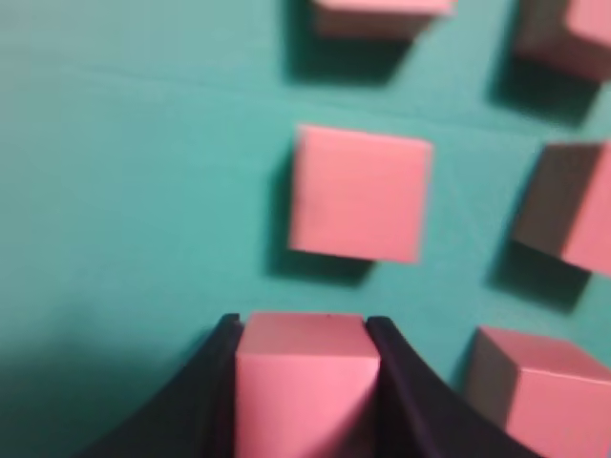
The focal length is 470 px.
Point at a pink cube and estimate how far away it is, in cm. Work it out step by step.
Location: (305, 383)
Edge pixels: (235, 384), (375, 387)
Size in the image = √((375 - 235)² + (387 - 384)²) = 140 px
Real size ≈ 2.8 cm
Depth = focal length × real size / size in the image = 470 × 2.8 / 140 = 9.4 cm
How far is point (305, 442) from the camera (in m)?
0.092
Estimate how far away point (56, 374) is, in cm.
15.6
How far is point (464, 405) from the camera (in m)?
0.079
